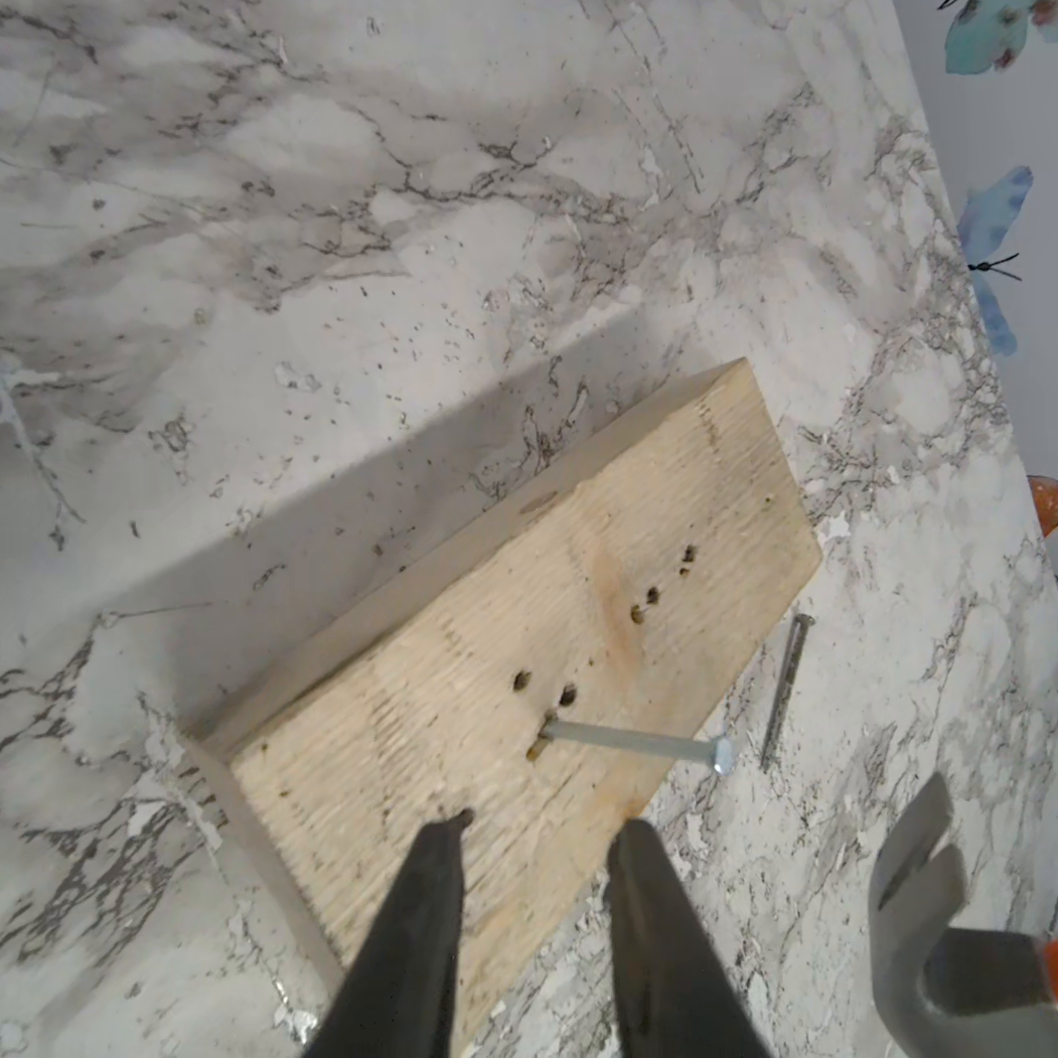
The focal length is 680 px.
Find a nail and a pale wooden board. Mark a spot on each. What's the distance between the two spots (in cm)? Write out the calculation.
Nail: pixel (618, 741), depth ≈ 16.4 cm
Pale wooden board: pixel (404, 741), depth ≈ 14.3 cm
Offset in the image plane ≈ 4.9 cm
Depth offset = 16.4 − 14.3 = 2.1 cm
Total distance = √(offset in the image plane² + depth offset²) = √(4.9² + 2.1²) = 5.3 cm
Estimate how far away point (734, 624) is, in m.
0.216
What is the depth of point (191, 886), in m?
0.150
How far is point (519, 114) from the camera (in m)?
0.242
